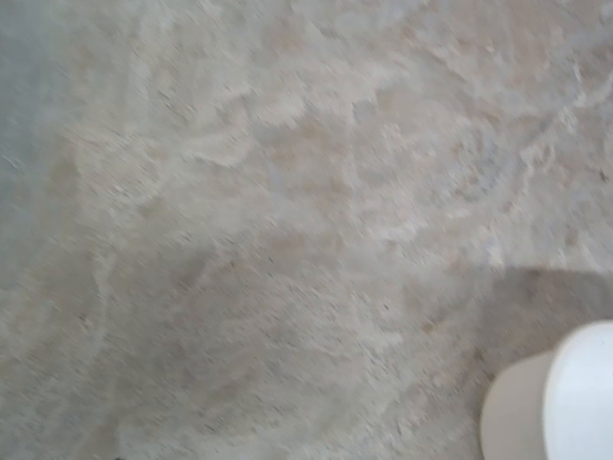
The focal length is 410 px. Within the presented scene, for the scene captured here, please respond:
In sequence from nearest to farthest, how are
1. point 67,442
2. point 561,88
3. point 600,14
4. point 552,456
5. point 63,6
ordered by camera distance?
point 552,456
point 67,442
point 63,6
point 561,88
point 600,14

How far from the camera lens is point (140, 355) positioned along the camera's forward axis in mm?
195

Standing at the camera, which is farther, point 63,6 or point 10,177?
point 63,6

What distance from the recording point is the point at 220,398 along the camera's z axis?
0.194 metres

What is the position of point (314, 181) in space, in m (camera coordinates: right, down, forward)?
(0.006, -0.026, 0.242)

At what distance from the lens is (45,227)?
0.676ft

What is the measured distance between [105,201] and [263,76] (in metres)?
0.117

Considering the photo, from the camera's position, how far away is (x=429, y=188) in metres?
0.258

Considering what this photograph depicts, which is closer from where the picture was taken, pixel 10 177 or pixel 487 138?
pixel 10 177

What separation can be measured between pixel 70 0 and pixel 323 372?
248 mm

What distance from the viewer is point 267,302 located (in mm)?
213

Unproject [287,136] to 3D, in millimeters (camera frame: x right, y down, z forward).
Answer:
(-10, -53, 250)

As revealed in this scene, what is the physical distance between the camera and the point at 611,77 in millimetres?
336

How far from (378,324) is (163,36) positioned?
8.08 inches

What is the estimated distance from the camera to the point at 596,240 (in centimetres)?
27.1

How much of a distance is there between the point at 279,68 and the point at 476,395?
21.8 cm

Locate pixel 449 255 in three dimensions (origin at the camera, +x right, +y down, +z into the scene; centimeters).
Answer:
(8.8, 1.5, 24.4)

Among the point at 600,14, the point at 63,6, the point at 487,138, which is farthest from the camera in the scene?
the point at 600,14

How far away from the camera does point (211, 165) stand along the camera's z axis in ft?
0.766

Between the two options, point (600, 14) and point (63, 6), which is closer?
point (63, 6)

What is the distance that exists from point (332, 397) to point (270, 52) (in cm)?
20.0

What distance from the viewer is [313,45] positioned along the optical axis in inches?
10.90

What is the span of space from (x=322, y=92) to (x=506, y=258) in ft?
0.506
